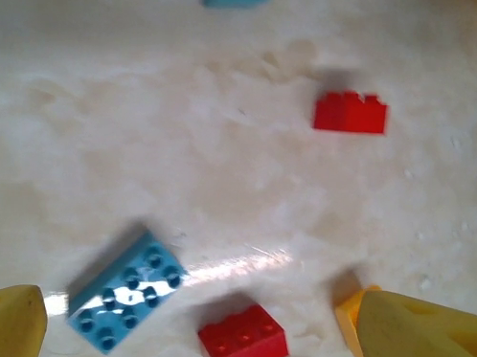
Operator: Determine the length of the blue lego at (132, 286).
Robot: 62 millimetres, roughly.
